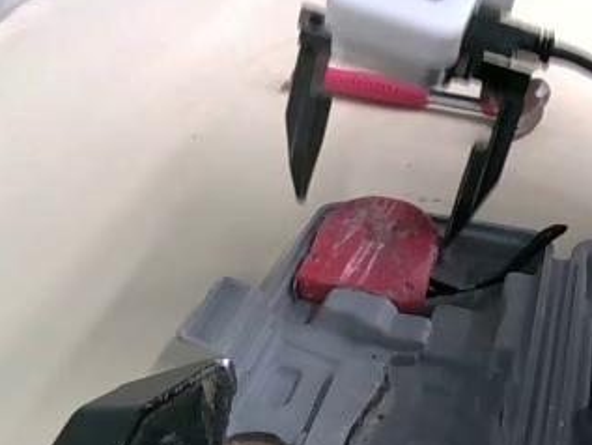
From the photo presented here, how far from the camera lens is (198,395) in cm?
9.2

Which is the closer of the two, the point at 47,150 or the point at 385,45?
the point at 385,45

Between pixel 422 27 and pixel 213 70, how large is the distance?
0.337 metres

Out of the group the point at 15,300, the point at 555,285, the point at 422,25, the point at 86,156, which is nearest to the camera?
the point at 422,25

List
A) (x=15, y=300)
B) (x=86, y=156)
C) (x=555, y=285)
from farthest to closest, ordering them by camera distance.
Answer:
1. (x=86, y=156)
2. (x=15, y=300)
3. (x=555, y=285)

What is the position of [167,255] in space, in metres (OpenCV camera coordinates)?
(-0.062, 0.017, 0.380)

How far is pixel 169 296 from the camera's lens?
351 mm

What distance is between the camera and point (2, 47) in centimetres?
62.5

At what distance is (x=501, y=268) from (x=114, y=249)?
192 mm

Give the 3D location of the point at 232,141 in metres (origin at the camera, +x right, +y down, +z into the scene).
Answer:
(-0.037, -0.049, 0.475)

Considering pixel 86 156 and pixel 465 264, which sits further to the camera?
pixel 86 156

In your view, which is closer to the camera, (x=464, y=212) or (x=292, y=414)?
(x=292, y=414)

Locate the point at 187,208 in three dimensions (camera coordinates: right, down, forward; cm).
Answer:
(-5.6, -0.7, 41.6)

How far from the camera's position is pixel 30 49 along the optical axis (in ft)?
2.029

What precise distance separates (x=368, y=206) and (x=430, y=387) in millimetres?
111

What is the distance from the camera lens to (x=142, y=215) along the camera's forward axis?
41.2 centimetres

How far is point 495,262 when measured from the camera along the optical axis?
1.120 ft

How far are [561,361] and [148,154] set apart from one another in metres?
0.287

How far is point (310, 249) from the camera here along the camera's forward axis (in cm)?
35.0

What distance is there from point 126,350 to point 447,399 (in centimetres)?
13.8

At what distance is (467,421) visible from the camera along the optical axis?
0.262 m

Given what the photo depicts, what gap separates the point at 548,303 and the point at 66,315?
0.214 m

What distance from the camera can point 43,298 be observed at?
1.186 ft
